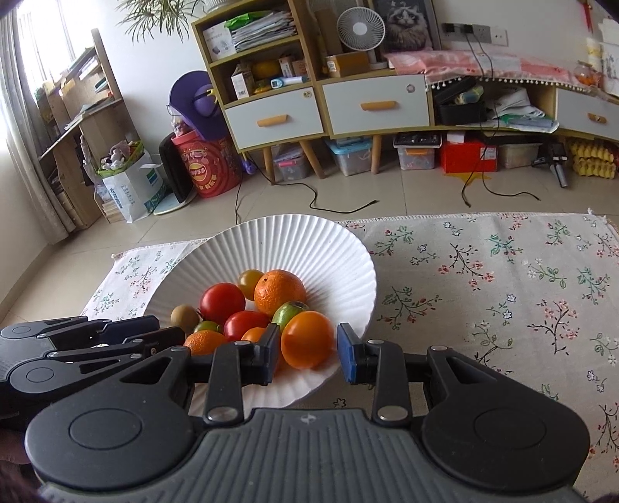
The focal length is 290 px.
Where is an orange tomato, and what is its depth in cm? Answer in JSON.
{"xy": [308, 334], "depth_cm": 16.0}
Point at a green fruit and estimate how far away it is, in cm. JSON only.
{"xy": [286, 310], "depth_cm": 19.0}
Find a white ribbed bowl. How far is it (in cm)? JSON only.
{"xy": [334, 266], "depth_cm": 23.6}
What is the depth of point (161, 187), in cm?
143.4
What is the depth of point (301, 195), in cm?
107.8
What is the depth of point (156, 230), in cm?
122.8
